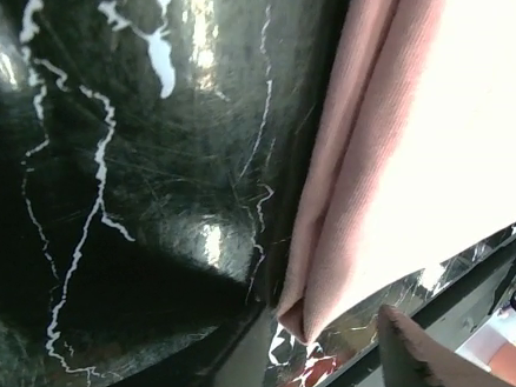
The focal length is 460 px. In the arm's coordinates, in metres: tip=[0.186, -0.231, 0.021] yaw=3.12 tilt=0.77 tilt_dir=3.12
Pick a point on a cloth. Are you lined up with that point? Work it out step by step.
Cloth: at (478, 86)
Spot straight below the gripper: (318, 315)
Gap right in the picture ≈ 0.071 m
Gap up in the picture ≈ 0.053 m
Picture right, in the arm's axes = (cos(yaw), sin(yaw)) = (cos(3.12), sin(3.12)) = (-1.000, 0.022)
Picture up, in the arm's axes = (-sin(yaw), cos(yaw)) = (-0.022, -1.000)
Move = gap right · picture right + gap up · picture up = 0.071 · (-1.000, 0.022) + 0.053 · (-0.022, -1.000) = (-0.072, -0.051) m
New position = tip + move = (0.186, -0.231) + (-0.072, -0.051) = (0.114, -0.282) m
Length of the move = √((-0.072)² + (-0.051)²) = 0.088 m
Lined up (within 0.02 m)? 0.088 ≥ 0.02, so no
